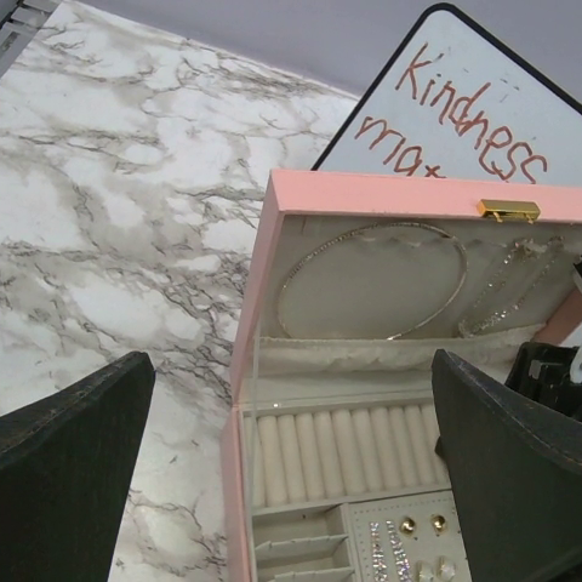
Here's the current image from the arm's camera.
Question: what's the side-to-side gap from the fingers to the whiteboard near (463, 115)
[metres]
Answer: 0.134 m right

Question: Horizontally speaking, is the pink jewelry box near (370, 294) right of the tool tip?
Answer: Yes

Question: From fingertips to the box lid, what's the distance (metres)?
Answer: About 0.156 m

